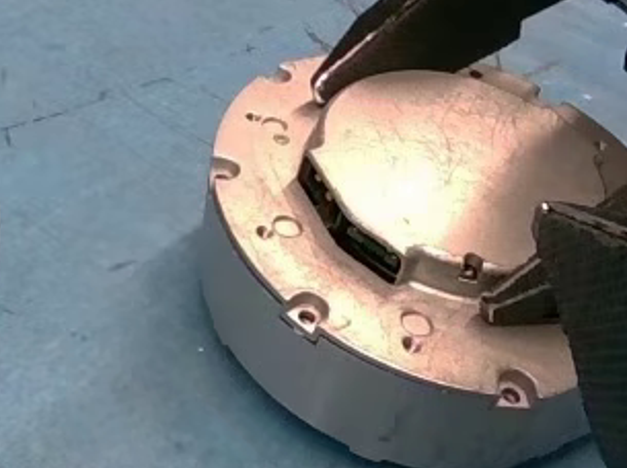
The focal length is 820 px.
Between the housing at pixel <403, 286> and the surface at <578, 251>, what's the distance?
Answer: The distance is about 4.7 cm.
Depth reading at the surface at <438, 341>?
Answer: It's 13.7 cm away.
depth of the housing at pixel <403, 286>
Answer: 14.3 cm.
